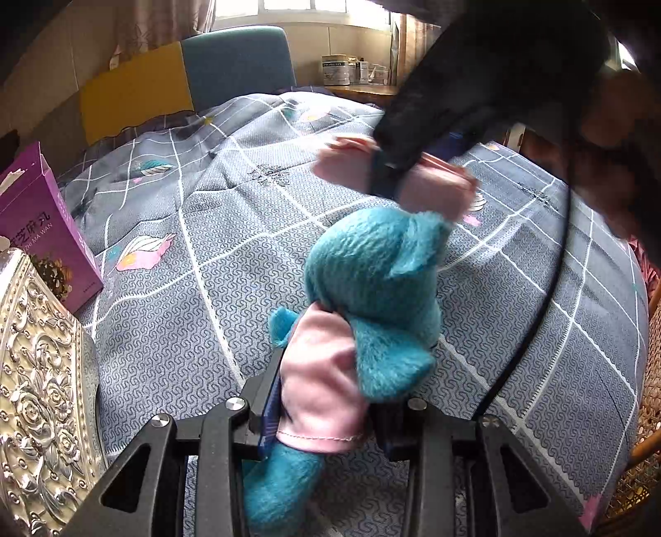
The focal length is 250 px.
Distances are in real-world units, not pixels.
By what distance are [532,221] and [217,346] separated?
12.97 inches

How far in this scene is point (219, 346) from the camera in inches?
5.18

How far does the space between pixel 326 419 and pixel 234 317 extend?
0.307ft

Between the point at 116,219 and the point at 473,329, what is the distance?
36.9cm

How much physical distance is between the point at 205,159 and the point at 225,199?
184 mm

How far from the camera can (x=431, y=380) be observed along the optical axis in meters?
0.114

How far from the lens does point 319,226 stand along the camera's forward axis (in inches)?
7.93

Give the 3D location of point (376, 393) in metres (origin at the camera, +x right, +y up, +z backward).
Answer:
(0.015, -0.030, -0.068)

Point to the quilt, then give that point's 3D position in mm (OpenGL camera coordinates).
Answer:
(198,231), at (-112, 50, -202)

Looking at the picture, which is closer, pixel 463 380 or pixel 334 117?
pixel 463 380

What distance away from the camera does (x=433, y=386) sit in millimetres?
112

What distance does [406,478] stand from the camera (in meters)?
0.084

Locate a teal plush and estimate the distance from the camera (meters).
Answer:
(372, 298), 0.079 meters

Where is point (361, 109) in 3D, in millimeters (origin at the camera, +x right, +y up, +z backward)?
(72, 350, -403)

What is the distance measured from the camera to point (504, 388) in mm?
105

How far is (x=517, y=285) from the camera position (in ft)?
0.501

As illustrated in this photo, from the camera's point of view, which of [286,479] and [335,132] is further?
[335,132]

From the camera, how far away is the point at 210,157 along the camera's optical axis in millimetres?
335

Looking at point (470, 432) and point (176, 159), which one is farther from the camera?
point (176, 159)
